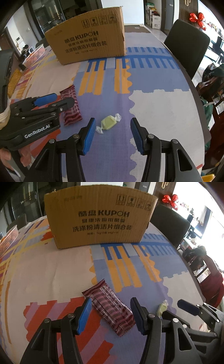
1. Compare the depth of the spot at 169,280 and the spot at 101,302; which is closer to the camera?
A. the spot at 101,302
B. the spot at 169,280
A
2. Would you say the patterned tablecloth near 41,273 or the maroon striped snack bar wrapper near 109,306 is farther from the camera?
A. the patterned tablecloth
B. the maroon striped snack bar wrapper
A
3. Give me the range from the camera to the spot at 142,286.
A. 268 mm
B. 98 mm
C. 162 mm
C
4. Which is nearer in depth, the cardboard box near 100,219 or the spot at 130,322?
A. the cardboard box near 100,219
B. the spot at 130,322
B
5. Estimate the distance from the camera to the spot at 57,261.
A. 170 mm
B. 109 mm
A
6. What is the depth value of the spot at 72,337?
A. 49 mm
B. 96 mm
A
